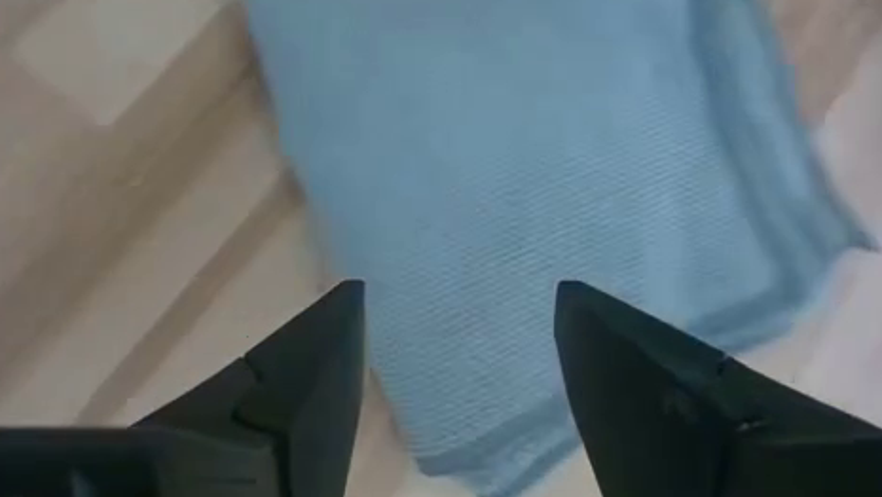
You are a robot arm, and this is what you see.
1. how far is the nubby grey towel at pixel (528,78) away from the gripper tips
Give it in metres.
0.101
